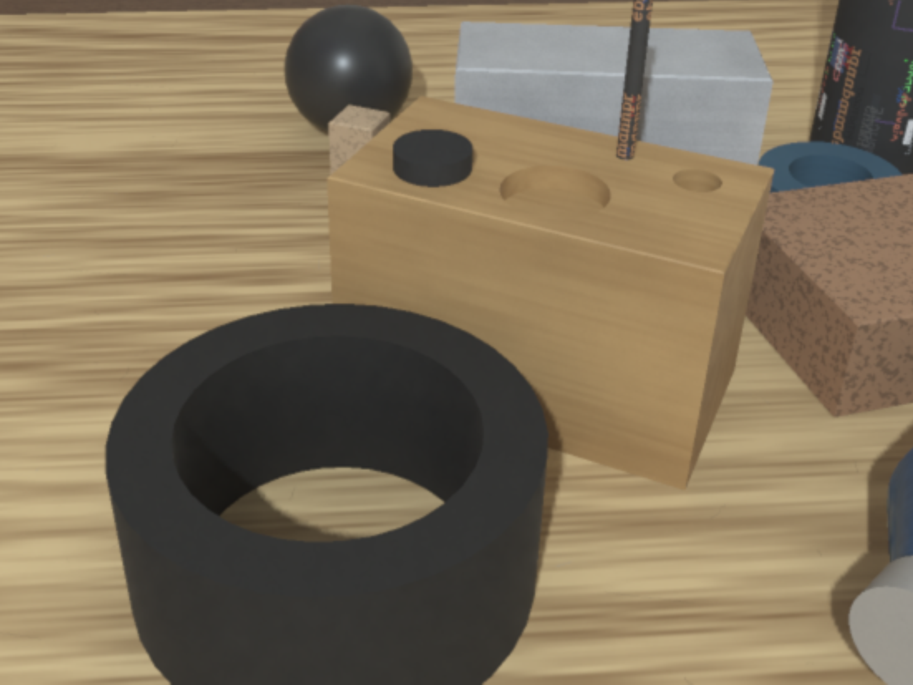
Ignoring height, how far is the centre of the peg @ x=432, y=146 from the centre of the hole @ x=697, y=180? 76 millimeters
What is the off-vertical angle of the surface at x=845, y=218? 90°
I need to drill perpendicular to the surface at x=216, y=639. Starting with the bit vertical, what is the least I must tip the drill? 90°
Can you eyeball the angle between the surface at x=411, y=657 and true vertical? 0°
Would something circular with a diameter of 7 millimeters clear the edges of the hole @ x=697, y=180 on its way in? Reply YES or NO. YES
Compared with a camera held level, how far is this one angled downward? 36°
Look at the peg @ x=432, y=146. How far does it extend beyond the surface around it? 7 millimeters
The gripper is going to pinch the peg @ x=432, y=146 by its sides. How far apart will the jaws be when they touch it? 23 millimeters
